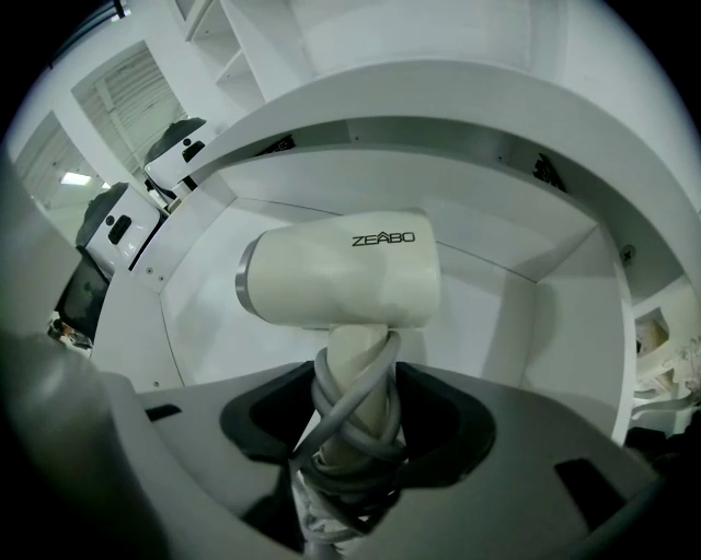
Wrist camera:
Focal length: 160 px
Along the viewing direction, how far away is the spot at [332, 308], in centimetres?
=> 9.2 centimetres
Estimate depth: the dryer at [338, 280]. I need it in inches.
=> 3.5 inches
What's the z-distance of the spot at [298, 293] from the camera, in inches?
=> 3.7 inches
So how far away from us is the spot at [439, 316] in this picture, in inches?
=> 4.7 inches
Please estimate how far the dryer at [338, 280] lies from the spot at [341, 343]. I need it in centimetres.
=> 3.6 centimetres
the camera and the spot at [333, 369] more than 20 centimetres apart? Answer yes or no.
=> no
